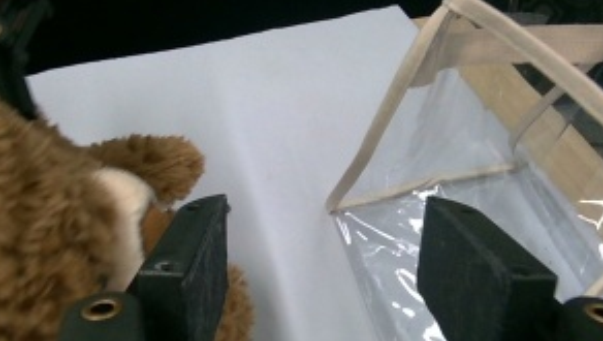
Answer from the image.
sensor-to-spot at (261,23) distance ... 126.8 centimetres
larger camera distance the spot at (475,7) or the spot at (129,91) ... the spot at (129,91)
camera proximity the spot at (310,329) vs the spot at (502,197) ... the spot at (310,329)
